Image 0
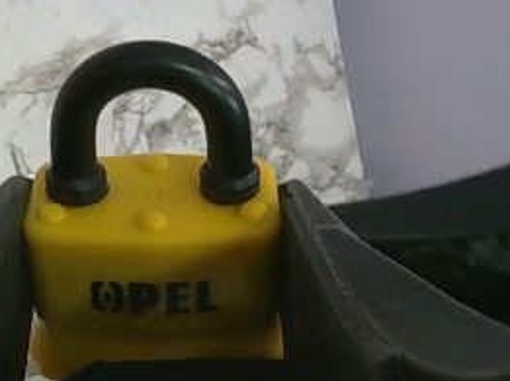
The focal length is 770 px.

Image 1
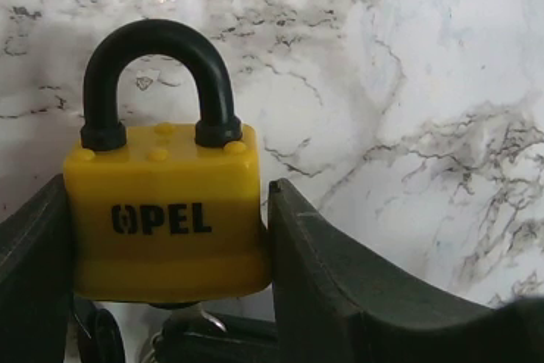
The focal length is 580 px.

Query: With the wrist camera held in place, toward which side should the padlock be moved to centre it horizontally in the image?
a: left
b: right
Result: b
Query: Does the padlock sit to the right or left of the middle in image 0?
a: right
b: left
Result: b
